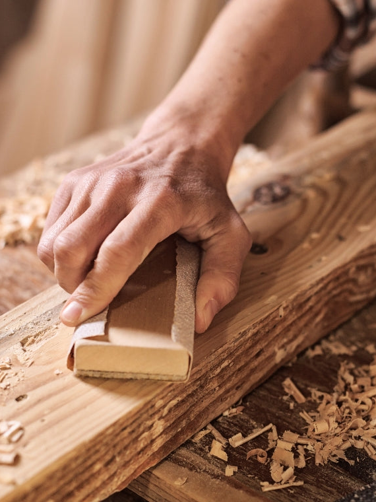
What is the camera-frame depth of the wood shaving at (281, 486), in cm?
86.9
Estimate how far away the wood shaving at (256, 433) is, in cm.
89.9
